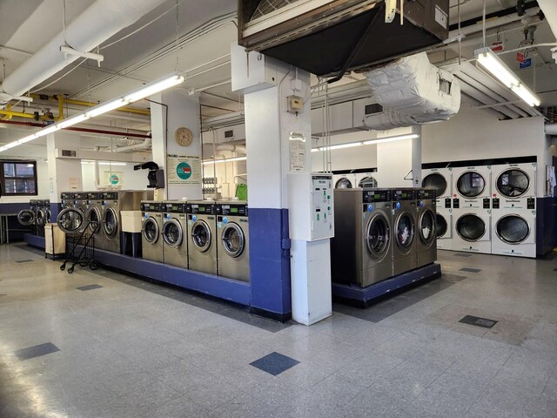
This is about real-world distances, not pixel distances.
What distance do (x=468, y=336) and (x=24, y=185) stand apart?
1472 centimetres

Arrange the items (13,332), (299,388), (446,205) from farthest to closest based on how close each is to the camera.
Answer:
1. (446,205)
2. (13,332)
3. (299,388)

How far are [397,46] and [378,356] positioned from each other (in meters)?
2.84

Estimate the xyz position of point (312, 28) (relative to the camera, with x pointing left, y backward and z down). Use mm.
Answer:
(-275, -2926, -1447)

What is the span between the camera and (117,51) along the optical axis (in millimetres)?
5781

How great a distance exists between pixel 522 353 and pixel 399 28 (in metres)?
3.03

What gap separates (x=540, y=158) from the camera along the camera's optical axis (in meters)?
7.80

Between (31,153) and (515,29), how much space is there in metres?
14.5

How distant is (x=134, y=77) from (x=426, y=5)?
576cm

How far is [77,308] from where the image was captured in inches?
188

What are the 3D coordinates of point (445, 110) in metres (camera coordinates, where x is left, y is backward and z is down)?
(-2.25, -4.93, -1.33)

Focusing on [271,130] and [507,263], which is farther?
[507,263]

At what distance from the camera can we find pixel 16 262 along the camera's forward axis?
8.37m

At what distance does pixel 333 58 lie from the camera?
3.77m

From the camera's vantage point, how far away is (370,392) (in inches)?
105

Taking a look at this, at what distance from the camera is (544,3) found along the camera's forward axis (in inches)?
122

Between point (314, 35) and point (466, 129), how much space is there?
7.01m

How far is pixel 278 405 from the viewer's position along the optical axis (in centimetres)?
252

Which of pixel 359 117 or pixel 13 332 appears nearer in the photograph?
pixel 13 332

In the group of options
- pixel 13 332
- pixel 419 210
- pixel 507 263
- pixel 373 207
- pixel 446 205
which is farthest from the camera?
pixel 446 205

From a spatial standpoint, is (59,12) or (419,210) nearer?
(59,12)

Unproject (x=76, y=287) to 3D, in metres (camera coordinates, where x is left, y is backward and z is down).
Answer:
(3.27, -5.90, 1.27)

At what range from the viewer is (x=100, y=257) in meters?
7.46
